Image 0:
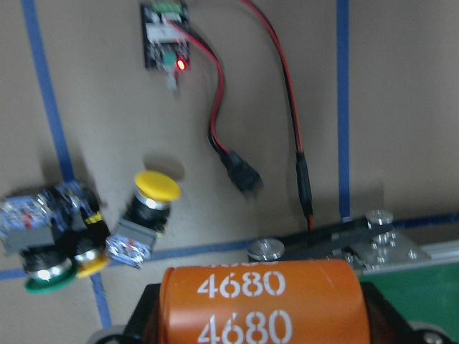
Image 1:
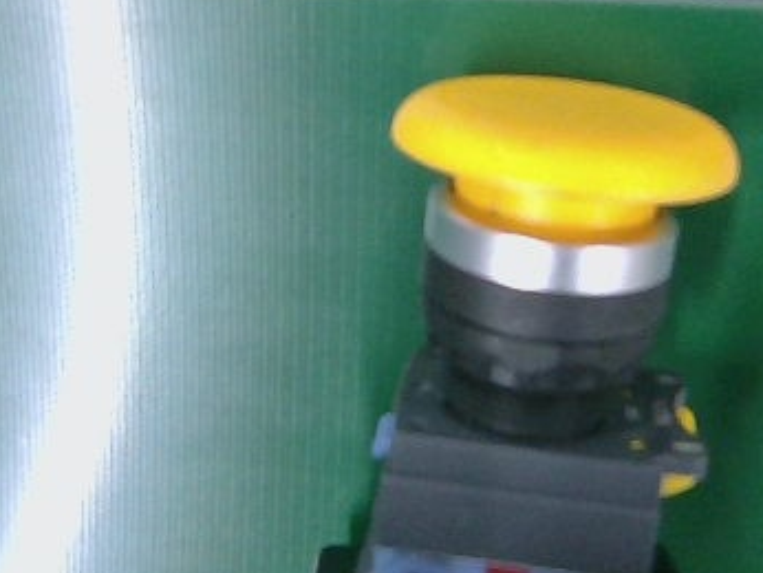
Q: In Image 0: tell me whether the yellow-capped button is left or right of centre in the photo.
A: left
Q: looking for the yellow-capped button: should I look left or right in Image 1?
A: right
